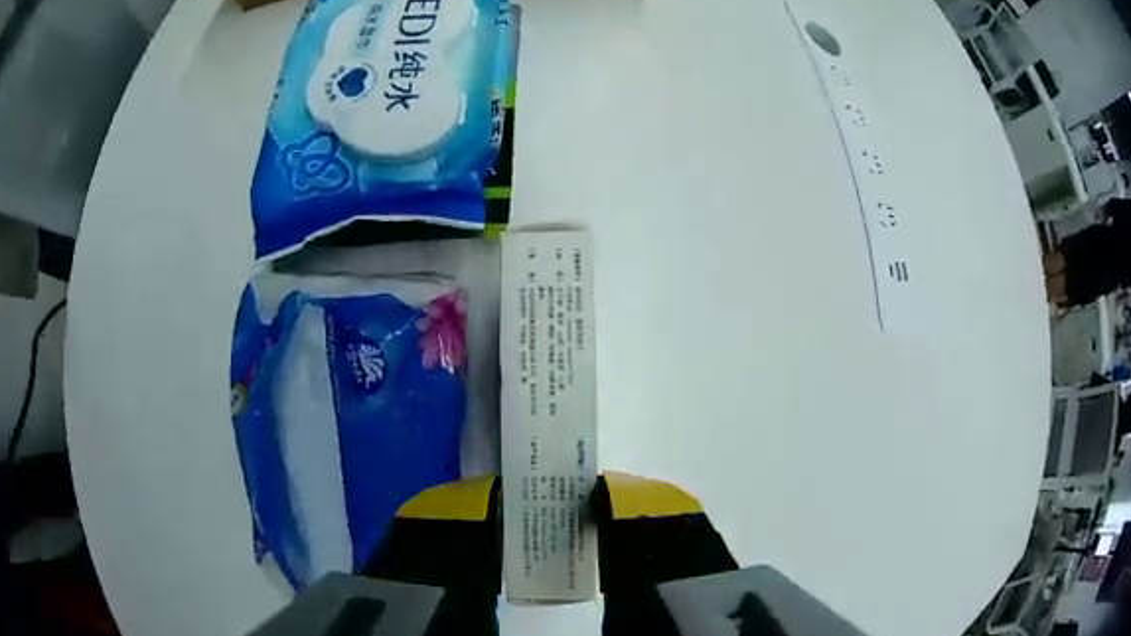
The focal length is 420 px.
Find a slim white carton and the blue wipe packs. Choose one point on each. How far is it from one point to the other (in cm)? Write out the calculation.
Slim white carton: pixel (549, 421), depth: about 11.5 cm
Blue wipe packs: pixel (389, 85), depth: about 15.2 cm
Offset in the image plane: about 14.2 cm
Depth offset = 15.2 - 11.5 = 3.7 cm
Straight-line distance = sqrt(offset in the image plane^2 + depth offset^2) = sqrt(14.2^2 + 3.7^2) = 14.7 cm
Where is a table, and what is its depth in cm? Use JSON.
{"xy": [745, 263], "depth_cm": 20.0}
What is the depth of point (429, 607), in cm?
5.3
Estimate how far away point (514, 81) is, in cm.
19.4
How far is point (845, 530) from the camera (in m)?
0.181
